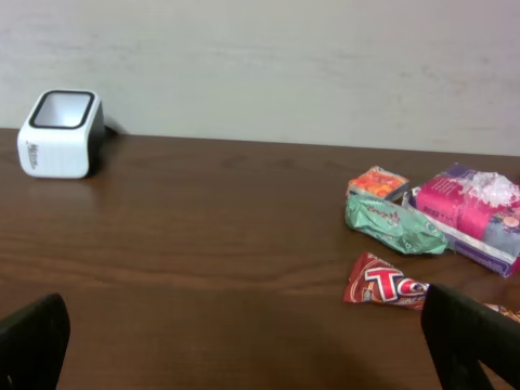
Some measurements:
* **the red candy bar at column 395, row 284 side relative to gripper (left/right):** Right
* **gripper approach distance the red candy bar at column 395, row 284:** 172 millimeters
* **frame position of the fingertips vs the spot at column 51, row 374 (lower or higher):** Higher
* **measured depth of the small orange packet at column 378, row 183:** 449 millimeters
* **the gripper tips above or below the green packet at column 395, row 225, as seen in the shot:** Below
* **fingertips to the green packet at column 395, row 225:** 336 millimeters
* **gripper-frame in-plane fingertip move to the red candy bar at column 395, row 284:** Right by 135 millimeters, down by 126 millimeters
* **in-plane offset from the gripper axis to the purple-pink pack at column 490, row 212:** Right by 261 millimeters, down by 98 millimeters
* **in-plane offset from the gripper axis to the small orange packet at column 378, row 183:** Right by 177 millimeters, down by 104 millimeters
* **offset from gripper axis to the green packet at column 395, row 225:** Right by 170 millimeters, down by 120 millimeters
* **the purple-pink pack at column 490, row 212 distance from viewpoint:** 363 millimeters
